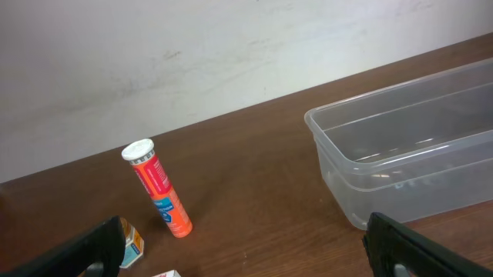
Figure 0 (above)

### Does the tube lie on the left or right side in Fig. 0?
left

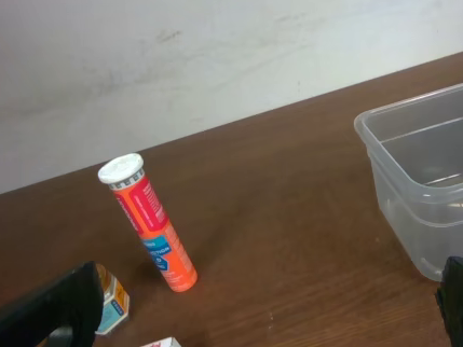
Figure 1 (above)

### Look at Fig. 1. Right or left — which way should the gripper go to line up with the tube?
left

